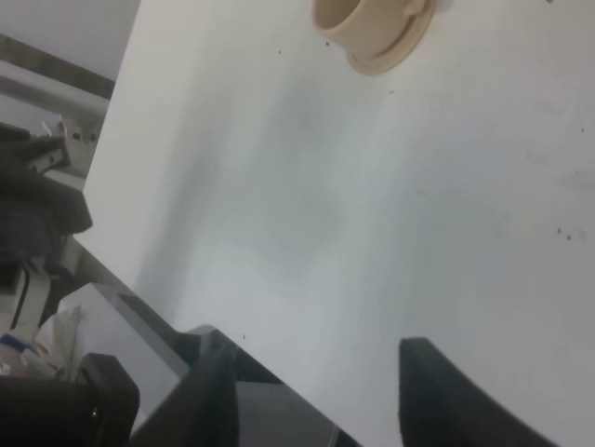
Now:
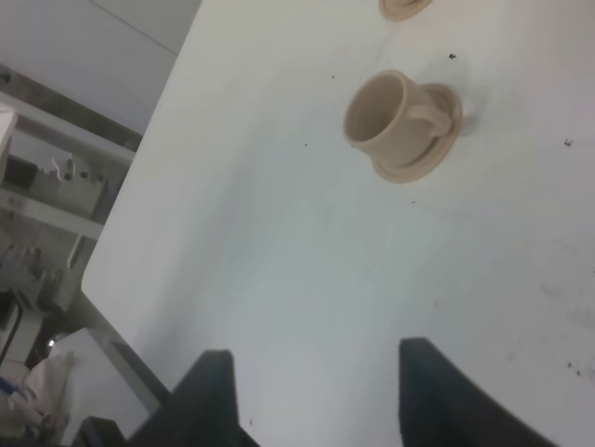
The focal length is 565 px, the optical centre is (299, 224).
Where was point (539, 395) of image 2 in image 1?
[528, 266]
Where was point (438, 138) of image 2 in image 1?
[414, 17]
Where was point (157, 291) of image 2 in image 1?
[145, 225]
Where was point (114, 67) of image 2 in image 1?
[92, 17]
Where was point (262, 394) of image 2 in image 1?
[253, 308]
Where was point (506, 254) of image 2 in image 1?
[489, 129]
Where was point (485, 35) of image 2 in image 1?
out of view
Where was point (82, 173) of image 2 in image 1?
[74, 135]
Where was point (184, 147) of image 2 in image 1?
[159, 77]
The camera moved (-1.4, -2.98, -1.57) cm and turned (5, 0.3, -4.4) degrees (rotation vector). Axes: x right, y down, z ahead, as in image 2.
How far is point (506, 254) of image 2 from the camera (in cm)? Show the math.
Match in image 1: (489, 129)
Lens distortion: small
With the camera's turn undone = (489, 129) rotated by (-5, -0.3, 4.4) degrees = (489, 194)
Disparity in y = 194 − 254 = -60 px
Pixels from centre = 194 − 224 = -30 px
Depth = (focal length × move down − pixels from centre × move ahead) ÷ disparity = (565 × (-2.98) − (-30) × (-1.57)) ÷ (-60) = (-1683.7 − 47.1) ÷ (-60) = -1730.8 ÷ (-60) = 28.8 cm
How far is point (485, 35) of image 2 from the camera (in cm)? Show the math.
Match in image 1: out of view, so can't triangulate
Depth ≈ 35.9 cm
